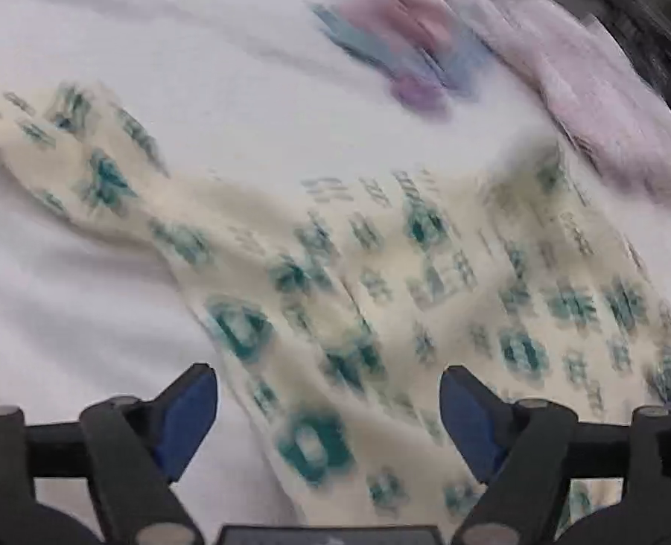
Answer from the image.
Q1. Give the depth of pixel (243, 123) relative to the camera.
(A) 33.2 cm
(B) 47.3 cm
(C) 16.3 cm
(D) 23.3 cm
A1. A

Q2. So how far is pixel (243, 123) from pixel (302, 445)?
(A) 37.7 cm
(B) 20.6 cm
(C) 68.8 cm
(D) 11.3 cm
A2. B

Q3. Pixel (552, 459) — depth?
(A) 8.0 cm
(B) 5.1 cm
(C) 3.2 cm
A3. A

Q4. Range to pixel (403, 517)?
(A) 12.3 cm
(B) 4.7 cm
(C) 19.8 cm
(D) 7.6 cm
A4. C

Q5. Estimate the camera's range to pixel (302, 445).
(A) 3.0 cm
(B) 5.6 cm
(C) 10.8 cm
(D) 20.6 cm
A5. D

